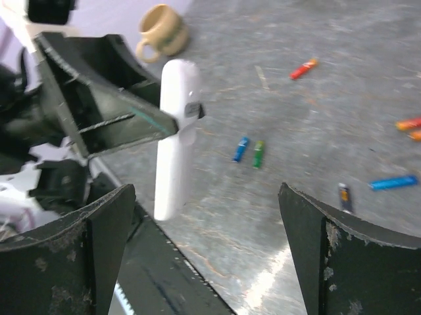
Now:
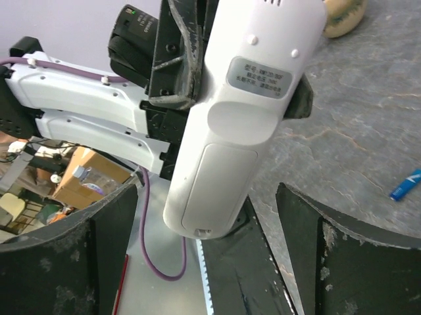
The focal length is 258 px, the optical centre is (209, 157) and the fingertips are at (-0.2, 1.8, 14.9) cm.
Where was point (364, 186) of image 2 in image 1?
[218, 160]
